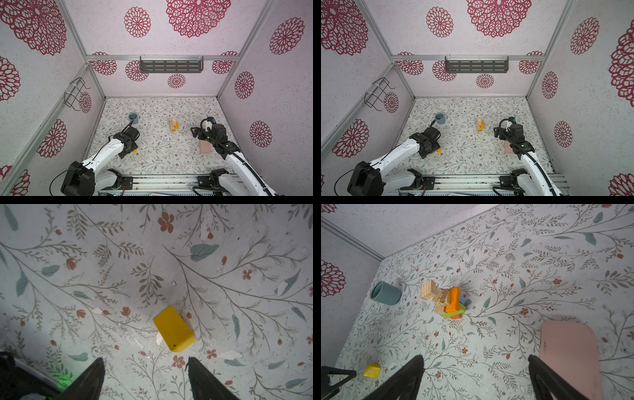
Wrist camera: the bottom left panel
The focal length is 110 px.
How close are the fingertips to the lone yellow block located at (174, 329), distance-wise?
~4.7 cm
